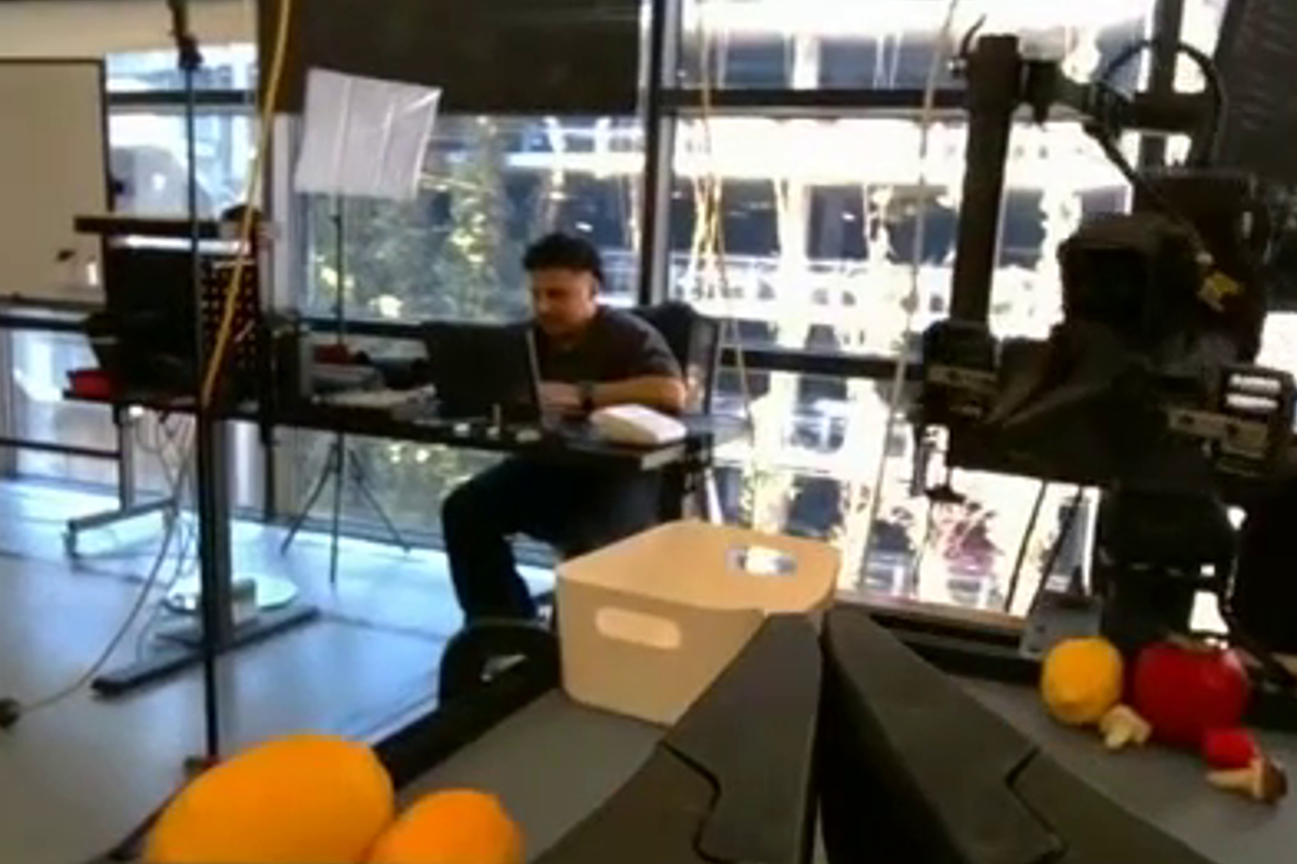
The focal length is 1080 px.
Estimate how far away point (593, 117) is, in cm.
359.2
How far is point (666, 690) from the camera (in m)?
0.63
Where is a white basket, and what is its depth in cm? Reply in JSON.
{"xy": [663, 633], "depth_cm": 62.0}
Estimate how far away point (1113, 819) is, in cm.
6.4
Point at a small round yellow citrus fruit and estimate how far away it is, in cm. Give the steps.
Pixel: (1083, 667)
Edges: (1083, 640), (1083, 723)
Apparent size = 723 − 640 = 83 px
True size ≈ 5.1 cm
Distance from the camera = focal length × true size / apparent size = 1080 × 5.1 / 83 = 66.4 cm
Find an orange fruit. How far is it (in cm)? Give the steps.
Pixel: (289, 809)
Edges: (170, 802), (392, 802)
Apparent size = 392 − 170 = 222 px
True size ≈ 8.2 cm
Distance from the camera = focal length × true size / apparent size = 1080 × 8.2 / 222 = 39.9 cm
